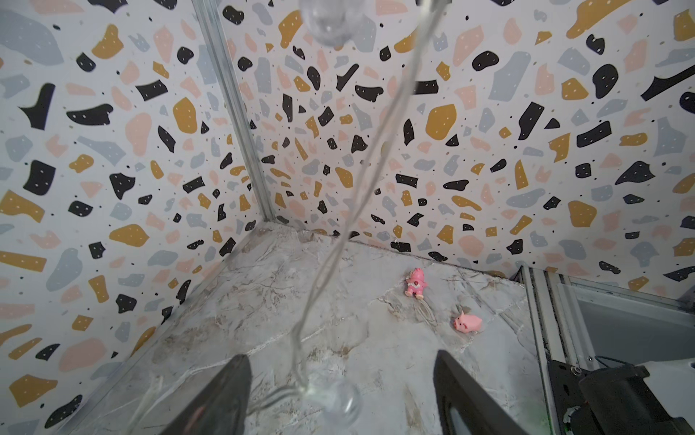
In the wrist camera frame, the gripper points at the bulb at (x=336, y=396) by going down.
The side-to-side move that centers the gripper on the bulb at (x=336, y=396) is 0.011 m to the left.
Measured from the camera, the bulb at (x=336, y=396) is 0.409 m away.
